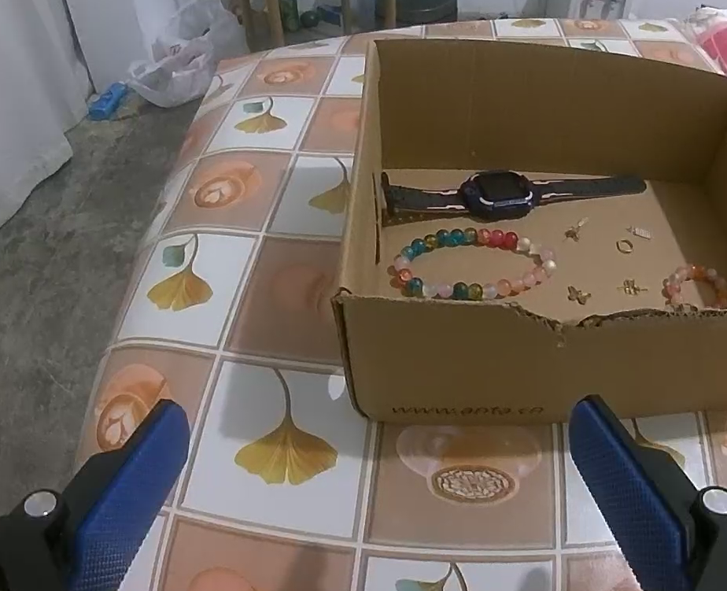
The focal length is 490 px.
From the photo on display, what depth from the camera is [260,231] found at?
34.1 centimetres

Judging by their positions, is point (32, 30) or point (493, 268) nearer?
point (493, 268)

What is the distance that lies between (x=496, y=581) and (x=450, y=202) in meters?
0.244

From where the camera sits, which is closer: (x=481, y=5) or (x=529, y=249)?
(x=529, y=249)

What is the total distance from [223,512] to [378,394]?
10.2 centimetres

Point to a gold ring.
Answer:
[622, 245]

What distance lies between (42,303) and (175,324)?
33.39 inches

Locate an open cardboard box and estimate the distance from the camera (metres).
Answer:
(604, 369), 0.185 metres

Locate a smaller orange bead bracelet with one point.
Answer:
(695, 284)

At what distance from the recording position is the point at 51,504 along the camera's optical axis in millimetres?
66

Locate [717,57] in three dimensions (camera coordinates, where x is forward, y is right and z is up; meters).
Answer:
(0.505, 0.521, 0.346)

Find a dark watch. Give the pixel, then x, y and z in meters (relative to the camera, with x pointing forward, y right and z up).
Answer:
[498, 190], at (0.329, 0.096, 0.074)

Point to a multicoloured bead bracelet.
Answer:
(470, 266)

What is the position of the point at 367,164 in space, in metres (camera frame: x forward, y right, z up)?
(0.236, 0.002, 0.065)

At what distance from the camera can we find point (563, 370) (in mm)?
187

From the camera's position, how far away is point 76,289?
0.917 m

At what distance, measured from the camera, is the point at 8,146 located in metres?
1.020

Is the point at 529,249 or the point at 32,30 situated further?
the point at 32,30

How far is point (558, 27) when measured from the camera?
0.553m

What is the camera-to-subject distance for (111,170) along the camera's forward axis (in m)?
1.157

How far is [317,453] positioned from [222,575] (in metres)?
0.082

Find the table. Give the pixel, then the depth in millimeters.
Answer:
[292,448], 244 millimeters

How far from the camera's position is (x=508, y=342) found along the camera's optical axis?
0.171 meters
